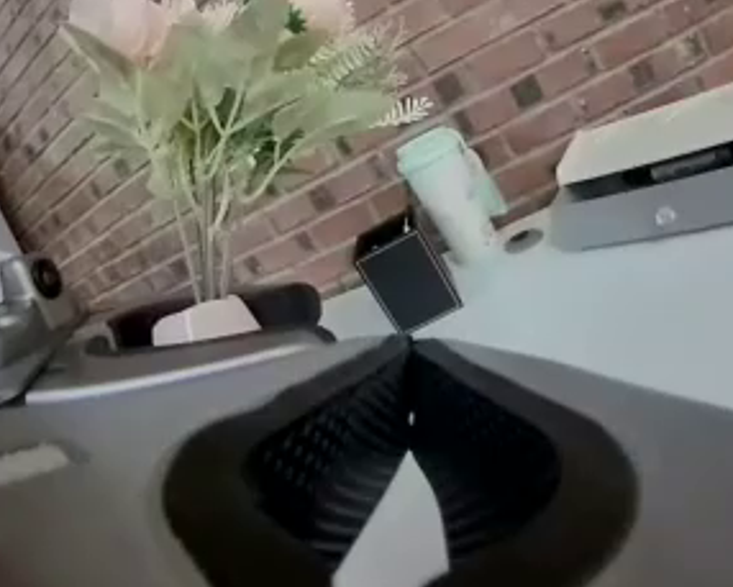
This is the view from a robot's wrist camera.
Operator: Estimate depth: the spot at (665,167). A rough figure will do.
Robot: Maybe 0.38 m.
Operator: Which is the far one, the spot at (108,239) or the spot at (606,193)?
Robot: It would be the spot at (108,239).
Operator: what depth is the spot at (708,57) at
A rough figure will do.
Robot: It's 0.39 m away.
